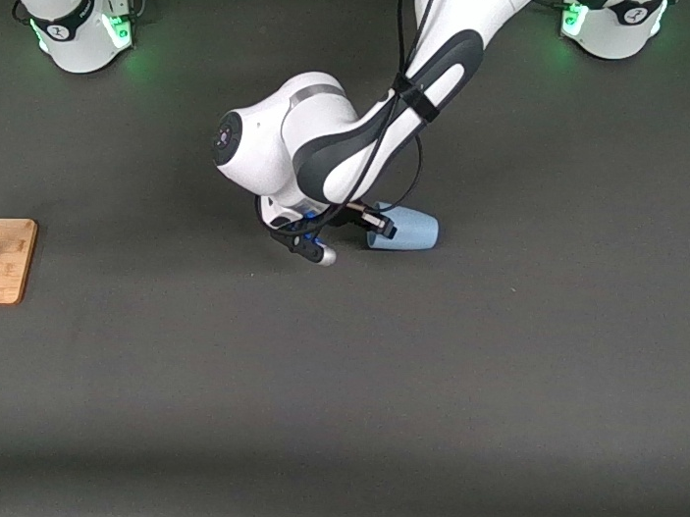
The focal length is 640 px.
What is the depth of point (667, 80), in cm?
120.2
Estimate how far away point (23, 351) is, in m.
1.071
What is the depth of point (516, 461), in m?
0.983
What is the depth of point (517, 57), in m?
1.238
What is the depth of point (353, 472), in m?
0.988
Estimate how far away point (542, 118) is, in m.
1.189
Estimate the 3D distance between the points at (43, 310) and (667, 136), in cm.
114.9
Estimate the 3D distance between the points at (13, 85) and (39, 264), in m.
0.394
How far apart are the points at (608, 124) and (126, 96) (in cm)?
91.4
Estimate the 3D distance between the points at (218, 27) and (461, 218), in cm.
62.5
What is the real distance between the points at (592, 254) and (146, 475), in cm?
81.3
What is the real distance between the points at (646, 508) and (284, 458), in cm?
54.6
